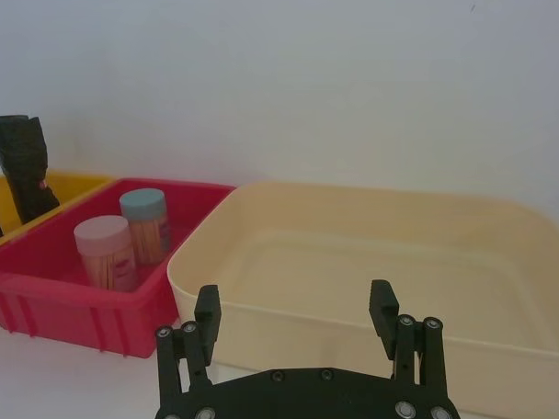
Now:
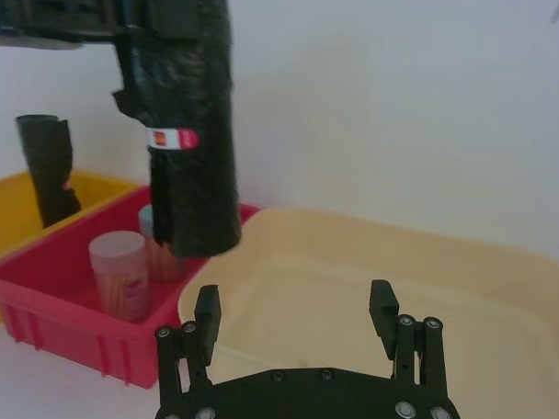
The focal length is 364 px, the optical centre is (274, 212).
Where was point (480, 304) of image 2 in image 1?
[450, 252]
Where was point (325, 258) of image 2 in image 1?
[303, 227]
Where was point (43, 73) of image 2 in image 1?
[7, 76]
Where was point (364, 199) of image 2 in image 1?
[334, 167]
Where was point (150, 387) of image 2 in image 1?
[148, 356]
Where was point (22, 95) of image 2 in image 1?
out of view
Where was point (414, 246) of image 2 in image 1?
[384, 205]
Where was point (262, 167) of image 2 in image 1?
[235, 147]
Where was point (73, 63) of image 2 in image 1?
[37, 64]
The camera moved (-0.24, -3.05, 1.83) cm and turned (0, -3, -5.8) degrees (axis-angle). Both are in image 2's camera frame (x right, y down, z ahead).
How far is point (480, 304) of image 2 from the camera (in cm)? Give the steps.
Same point in image 1: (450, 252)
Lens distortion: small
Corrected for the turn = (450, 252) rotated by (0, 3, 5.8) degrees = (469, 272)
Shift in y = 272 - 304 = -32 px
Pixels from centre = 272 - 212 = 60 px
Depth = (focal length * move down - pixels from centre * move ahead) / shift = (364 * (-3.05) - 60 * 1.83) / (-32) = (-1110.2 - 109.8) / (-32) = -1220 / (-32) = 38.1 cm
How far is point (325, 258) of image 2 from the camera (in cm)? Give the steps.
Same point in image 1: (303, 227)
Lens distortion: small
Corrected for the turn = (303, 227) rotated by (0, 3, 5.8) degrees = (321, 231)
Shift in y = 231 - 258 = -27 px
Pixels from centre = 231 - 212 = 19 px
Depth = (focal length * move down - pixels from centre * move ahead) / shift = (364 * (-3.05) - 19 * 1.83) / (-27) = (-1110.2 - 34.77) / (-27) = -1144.97 / (-27) = 42.4 cm
